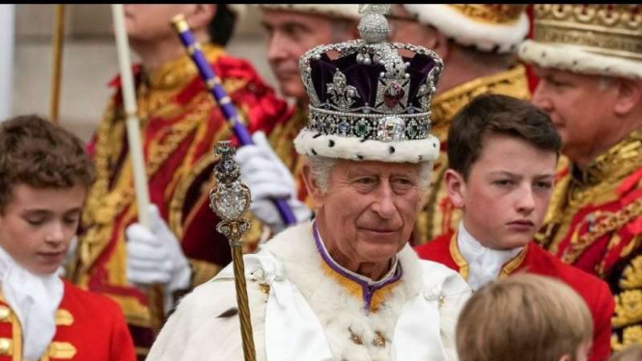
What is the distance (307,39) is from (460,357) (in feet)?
25.1

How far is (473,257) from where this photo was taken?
1466 cm

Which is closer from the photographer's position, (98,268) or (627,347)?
(627,347)

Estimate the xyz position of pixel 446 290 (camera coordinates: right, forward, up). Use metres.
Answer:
(0.35, 13.16, -0.30)

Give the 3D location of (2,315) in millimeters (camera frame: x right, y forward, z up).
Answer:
(-976, 14633, -413)

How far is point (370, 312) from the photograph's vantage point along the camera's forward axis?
12.8 m

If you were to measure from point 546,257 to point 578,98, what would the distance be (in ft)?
5.65

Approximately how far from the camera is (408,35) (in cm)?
1794

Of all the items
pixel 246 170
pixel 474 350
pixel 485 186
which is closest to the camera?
pixel 474 350

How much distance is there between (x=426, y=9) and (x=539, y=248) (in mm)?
2989

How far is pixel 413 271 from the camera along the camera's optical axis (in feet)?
42.9

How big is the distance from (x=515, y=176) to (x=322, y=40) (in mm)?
4400

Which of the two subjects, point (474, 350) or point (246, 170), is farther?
point (246, 170)

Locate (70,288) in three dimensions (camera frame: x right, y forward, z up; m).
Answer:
(-0.78, 14.99, -0.34)

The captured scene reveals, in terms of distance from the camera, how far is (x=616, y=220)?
15.9 metres

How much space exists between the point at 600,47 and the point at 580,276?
1897 mm

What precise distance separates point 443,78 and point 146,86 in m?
2.38

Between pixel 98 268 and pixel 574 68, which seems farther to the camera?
pixel 98 268

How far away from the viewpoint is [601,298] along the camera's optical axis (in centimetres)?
1456

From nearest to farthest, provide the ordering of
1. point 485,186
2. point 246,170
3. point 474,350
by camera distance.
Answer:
point 474,350 < point 485,186 < point 246,170

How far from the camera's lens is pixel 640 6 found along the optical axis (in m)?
16.3

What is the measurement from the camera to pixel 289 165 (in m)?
18.9

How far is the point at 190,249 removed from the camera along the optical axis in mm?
18906
